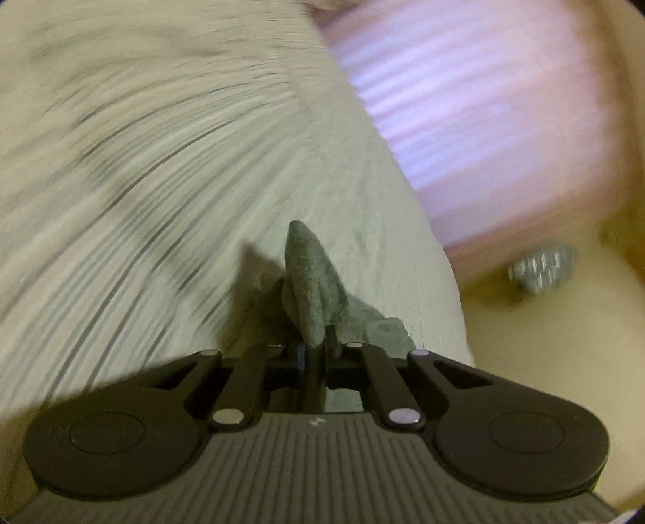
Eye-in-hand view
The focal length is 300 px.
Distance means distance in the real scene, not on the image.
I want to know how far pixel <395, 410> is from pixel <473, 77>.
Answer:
76.9 inches
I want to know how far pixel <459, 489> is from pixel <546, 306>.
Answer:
98.4 inches
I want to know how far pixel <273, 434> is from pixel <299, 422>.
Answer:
0.3 inches
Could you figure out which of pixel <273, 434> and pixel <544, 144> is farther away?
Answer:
pixel <544, 144>
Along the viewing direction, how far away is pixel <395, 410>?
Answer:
2.5 inches
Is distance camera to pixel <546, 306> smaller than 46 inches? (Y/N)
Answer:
N
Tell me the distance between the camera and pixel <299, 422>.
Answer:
2.4 inches
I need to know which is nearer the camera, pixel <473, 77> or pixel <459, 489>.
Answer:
pixel <459, 489>
